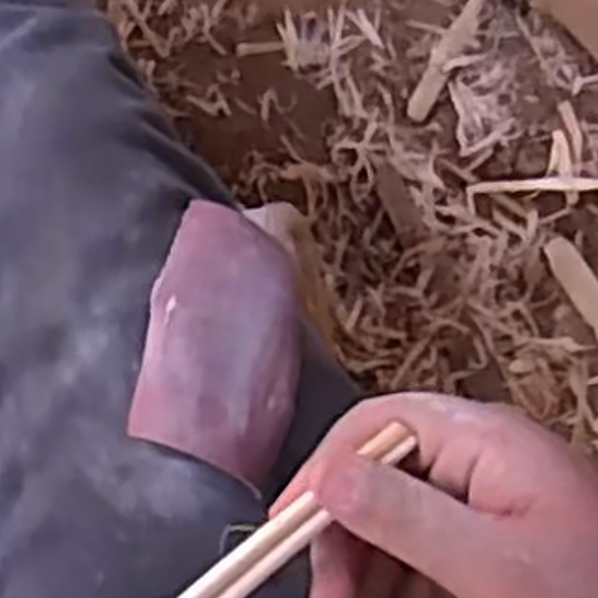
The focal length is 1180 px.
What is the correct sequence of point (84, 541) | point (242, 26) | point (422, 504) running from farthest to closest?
1. point (242, 26)
2. point (84, 541)
3. point (422, 504)

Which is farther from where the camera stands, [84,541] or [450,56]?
[450,56]

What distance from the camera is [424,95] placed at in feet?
2.685

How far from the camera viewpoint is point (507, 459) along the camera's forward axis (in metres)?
0.375

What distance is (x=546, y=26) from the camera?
862 millimetres

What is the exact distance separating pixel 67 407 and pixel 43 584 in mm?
76

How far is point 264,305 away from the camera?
0.483 meters

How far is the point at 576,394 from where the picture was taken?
2.476 ft

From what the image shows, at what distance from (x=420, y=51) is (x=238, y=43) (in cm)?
12.8

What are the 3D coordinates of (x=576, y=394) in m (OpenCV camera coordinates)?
(0.168, 0.057, 0.755)

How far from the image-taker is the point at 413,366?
0.747 metres

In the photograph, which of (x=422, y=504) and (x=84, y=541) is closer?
(x=422, y=504)

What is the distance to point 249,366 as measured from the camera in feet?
1.533

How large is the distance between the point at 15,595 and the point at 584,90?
53.9 centimetres

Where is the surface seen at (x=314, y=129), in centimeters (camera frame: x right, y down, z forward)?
(1.1, -11.6, 80.5)

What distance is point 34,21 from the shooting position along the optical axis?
0.540m

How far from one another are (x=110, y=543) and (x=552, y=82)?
20.36 inches

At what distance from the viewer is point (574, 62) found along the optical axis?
852 millimetres

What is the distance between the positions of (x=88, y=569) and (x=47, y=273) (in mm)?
119

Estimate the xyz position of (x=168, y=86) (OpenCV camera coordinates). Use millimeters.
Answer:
(-88, -144, 787)

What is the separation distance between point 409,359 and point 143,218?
308 millimetres

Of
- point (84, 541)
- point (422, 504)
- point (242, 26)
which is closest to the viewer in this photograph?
point (422, 504)
